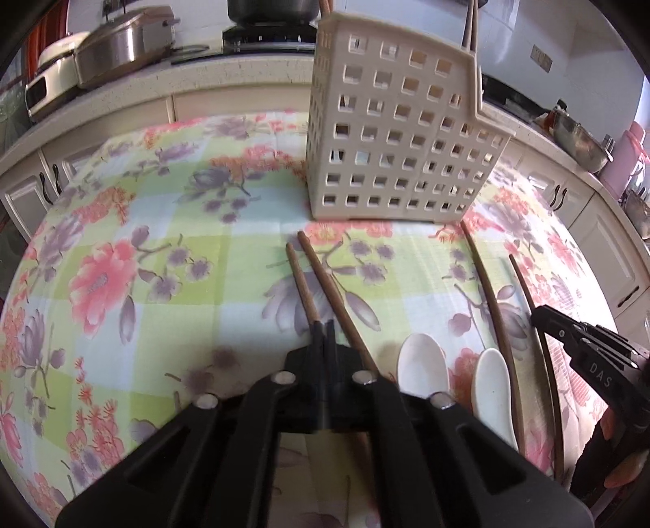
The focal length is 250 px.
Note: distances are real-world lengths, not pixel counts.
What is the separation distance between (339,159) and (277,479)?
183 millimetres

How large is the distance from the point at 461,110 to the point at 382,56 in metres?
0.062

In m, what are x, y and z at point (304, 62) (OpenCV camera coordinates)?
(-0.026, -0.280, 0.258)

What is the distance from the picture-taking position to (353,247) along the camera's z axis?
18.0 cm

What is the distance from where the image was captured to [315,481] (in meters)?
0.088

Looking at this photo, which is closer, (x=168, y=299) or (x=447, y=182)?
(x=168, y=299)

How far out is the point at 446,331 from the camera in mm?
147

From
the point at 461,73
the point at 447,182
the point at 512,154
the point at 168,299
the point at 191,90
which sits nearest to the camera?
the point at 461,73

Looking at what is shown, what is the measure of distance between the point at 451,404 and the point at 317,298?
0.334 feet

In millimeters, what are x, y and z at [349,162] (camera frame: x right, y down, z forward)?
(17, -66, 149)

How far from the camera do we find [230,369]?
0.388 ft

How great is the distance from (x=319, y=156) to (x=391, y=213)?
0.076 m

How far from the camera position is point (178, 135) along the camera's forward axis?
27.3 cm

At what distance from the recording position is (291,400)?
0.072 metres

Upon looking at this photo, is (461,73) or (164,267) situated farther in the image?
(164,267)

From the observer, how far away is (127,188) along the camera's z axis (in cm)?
19.8

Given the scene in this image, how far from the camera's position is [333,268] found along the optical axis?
0.547 ft
